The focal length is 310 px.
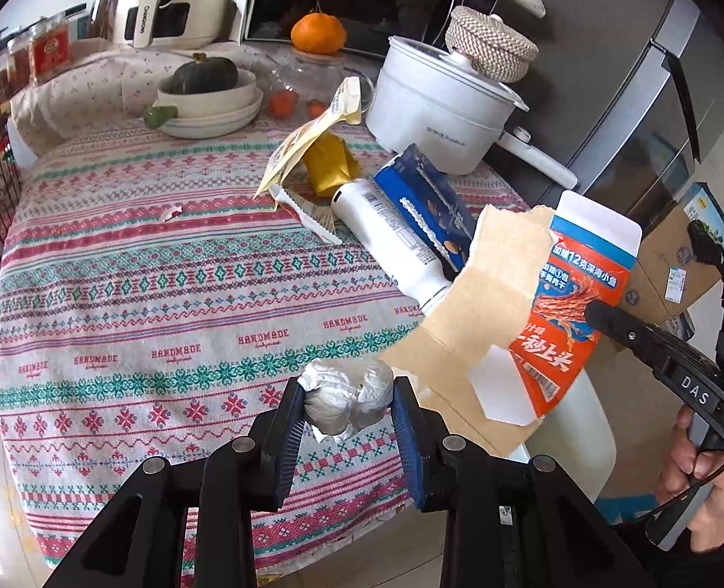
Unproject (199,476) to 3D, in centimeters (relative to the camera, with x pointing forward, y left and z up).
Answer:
(6.4, 4.4, -4.9)

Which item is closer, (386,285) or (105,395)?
(105,395)

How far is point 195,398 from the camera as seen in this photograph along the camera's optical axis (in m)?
0.182

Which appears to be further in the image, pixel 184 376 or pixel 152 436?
pixel 184 376

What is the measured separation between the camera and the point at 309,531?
0.515 ft

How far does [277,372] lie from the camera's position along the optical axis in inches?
8.43

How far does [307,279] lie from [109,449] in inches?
8.57

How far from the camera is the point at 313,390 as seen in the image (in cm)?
9.8

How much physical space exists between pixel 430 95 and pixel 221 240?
1.070 feet

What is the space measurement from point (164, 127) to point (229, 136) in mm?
99

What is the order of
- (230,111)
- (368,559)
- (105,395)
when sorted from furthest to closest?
(368,559) > (230,111) > (105,395)

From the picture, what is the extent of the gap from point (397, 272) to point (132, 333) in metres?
0.234

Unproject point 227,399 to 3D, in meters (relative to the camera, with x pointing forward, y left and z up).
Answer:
(0.190, 0.093, -0.073)

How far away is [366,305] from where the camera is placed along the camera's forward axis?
27.6cm

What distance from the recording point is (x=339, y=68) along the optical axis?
374 millimetres

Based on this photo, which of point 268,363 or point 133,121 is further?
point 133,121

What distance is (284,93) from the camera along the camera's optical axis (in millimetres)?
393

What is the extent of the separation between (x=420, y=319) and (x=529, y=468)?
0.226 m

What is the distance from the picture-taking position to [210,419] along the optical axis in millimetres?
177

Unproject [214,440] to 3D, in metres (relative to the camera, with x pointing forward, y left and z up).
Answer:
(0.169, 0.098, -0.097)

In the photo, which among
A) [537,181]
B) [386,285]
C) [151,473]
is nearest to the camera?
[151,473]

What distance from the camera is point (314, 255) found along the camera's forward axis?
290mm

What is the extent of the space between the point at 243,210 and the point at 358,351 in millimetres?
188
